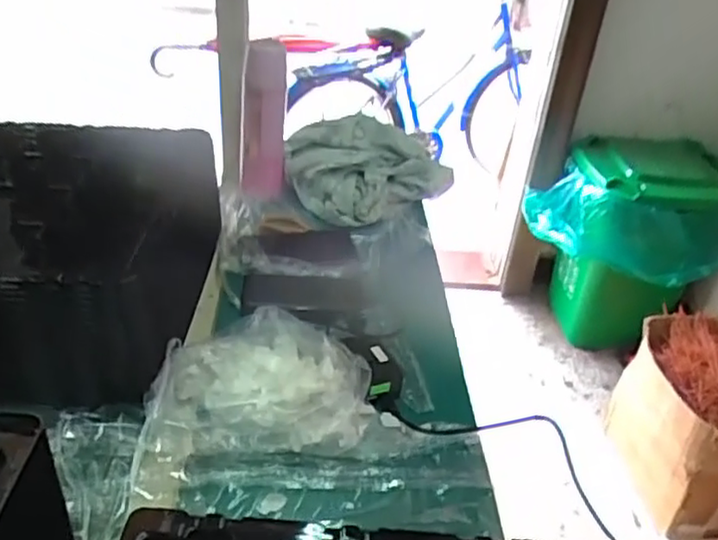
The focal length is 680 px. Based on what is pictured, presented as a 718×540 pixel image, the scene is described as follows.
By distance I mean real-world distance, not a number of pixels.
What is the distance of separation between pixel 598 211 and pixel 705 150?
482mm

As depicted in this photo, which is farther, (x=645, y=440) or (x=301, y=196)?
(x=645, y=440)

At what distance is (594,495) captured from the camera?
182.6 centimetres

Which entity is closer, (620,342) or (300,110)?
(620,342)

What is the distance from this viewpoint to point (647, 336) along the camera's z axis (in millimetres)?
1640

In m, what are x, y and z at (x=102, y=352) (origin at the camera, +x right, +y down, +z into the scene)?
(-0.254, 0.081, 0.674)

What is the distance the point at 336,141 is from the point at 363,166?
0.06 meters

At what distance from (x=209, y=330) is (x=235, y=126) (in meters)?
0.27

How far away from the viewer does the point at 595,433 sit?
5.958 feet

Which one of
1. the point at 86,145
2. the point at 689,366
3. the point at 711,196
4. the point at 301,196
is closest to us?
the point at 86,145

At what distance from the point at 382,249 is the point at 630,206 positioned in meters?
1.24

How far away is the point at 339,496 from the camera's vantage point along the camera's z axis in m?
0.64

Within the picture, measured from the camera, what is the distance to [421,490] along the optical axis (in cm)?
65.3

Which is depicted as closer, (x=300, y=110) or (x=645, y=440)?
(x=645, y=440)

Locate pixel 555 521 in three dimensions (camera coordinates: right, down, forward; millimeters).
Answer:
(452, 578, 1553)

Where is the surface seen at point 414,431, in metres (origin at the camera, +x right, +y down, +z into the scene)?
(0.057, 0.166, 0.695)

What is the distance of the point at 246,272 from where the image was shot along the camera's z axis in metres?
0.89

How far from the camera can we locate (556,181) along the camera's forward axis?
2.15 metres

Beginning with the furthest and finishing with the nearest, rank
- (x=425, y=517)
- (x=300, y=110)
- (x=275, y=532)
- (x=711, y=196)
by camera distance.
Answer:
1. (x=300, y=110)
2. (x=711, y=196)
3. (x=425, y=517)
4. (x=275, y=532)

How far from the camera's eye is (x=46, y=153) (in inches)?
31.69

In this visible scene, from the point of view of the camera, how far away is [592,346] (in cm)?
208.8

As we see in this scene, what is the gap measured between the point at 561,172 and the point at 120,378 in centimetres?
179.8

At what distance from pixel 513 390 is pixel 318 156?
122.7 centimetres
